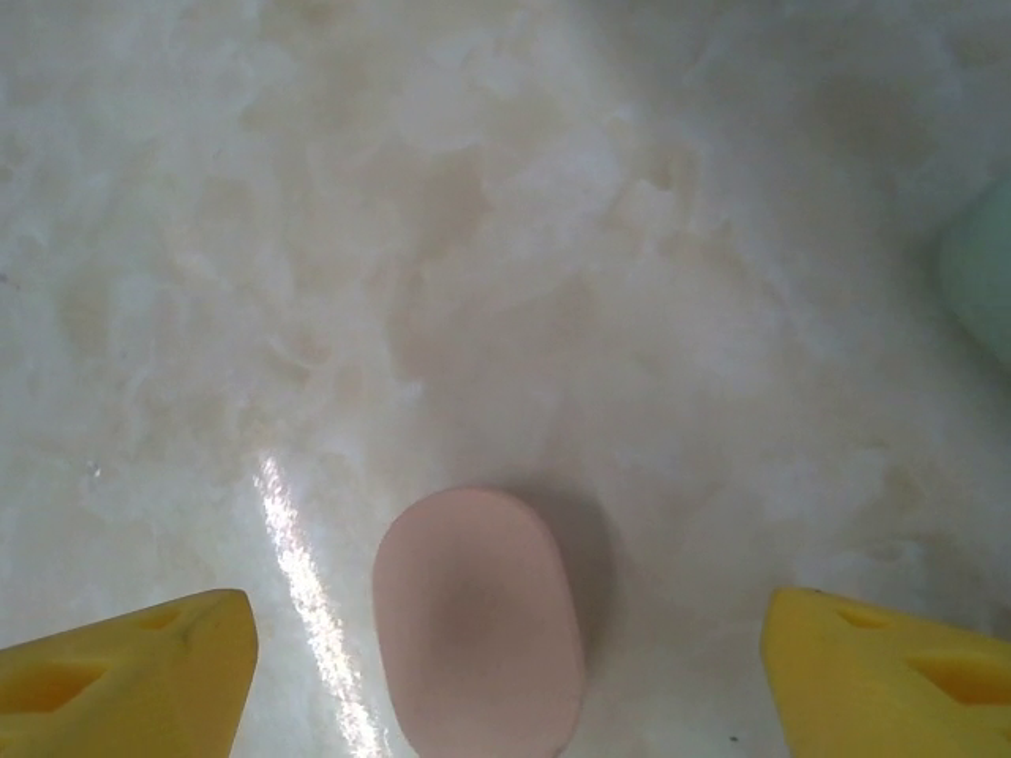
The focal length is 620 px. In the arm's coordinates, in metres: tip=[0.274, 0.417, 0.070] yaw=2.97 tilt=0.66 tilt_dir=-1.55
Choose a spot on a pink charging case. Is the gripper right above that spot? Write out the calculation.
Pink charging case: pixel (477, 618)
Spot straight below the gripper: (532, 592)
Gap right in the picture ≈ -0.011 m
Gap up in the picture ≈ -0.005 m
Picture right, in the arm's axes = (cos(yaw), sin(yaw)) = (cos(2.97), sin(2.97)) = (-0.985, 0.171)
Picture up, in the arm's axes = (-sin(yaw), cos(yaw)) = (-0.171, -0.985)
Move = gap right · picture right + gap up · picture up = -0.011 · (-0.985, 0.171) + (-0.005) · (-0.171, -0.985) = (0.012, 0.003) m
New position = tip + move = (0.274, 0.417) + (0.012, 0.003) = (0.286, 0.420) m
Length of the move = √(0.012² + 0.003²) = 0.012 m
Lined up (within 0.02 m)? 0.012 < 0.02, so yes
